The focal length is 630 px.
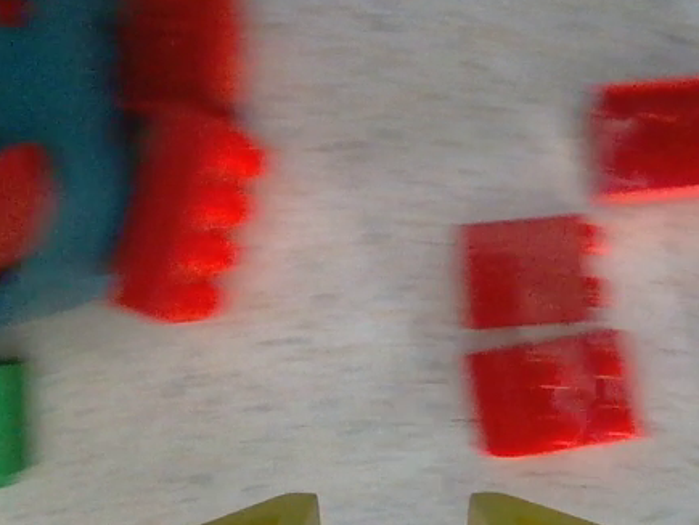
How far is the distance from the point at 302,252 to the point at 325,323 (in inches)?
0.97

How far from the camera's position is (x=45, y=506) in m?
0.225

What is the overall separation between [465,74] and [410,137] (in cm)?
2.7

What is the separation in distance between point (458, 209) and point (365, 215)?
30 millimetres

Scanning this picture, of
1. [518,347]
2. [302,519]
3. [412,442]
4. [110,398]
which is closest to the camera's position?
[302,519]

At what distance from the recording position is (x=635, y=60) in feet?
0.638

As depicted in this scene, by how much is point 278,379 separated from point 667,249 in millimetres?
131

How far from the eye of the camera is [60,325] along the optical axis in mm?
227

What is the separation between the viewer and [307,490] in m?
0.207

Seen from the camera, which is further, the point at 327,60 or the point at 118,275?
the point at 327,60

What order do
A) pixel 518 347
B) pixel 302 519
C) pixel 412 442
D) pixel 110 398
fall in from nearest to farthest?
pixel 302 519, pixel 518 347, pixel 412 442, pixel 110 398

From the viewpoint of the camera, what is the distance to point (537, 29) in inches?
7.90

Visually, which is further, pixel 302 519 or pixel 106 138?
pixel 106 138

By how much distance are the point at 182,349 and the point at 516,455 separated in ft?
0.380

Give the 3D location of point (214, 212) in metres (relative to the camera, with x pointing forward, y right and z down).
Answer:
(0.195, -0.041, -0.015)

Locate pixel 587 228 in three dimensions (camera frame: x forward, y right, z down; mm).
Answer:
(181, 70, -10)

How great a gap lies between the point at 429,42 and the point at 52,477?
200mm

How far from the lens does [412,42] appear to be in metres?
0.208

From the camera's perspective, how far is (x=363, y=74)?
211mm

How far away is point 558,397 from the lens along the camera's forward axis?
17.4 cm

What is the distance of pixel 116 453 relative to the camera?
221 mm

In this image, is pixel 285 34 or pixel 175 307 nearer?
pixel 175 307

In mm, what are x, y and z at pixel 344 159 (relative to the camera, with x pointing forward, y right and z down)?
(211, -1, -34)
